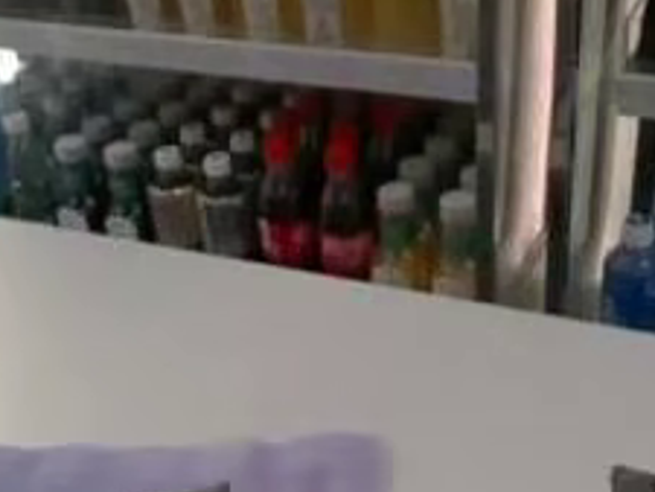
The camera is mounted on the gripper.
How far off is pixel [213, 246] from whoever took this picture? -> About 112.1 centimeters
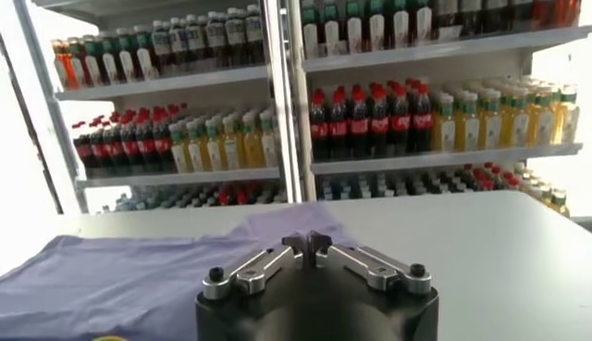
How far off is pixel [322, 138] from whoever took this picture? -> About 109.2 centimeters
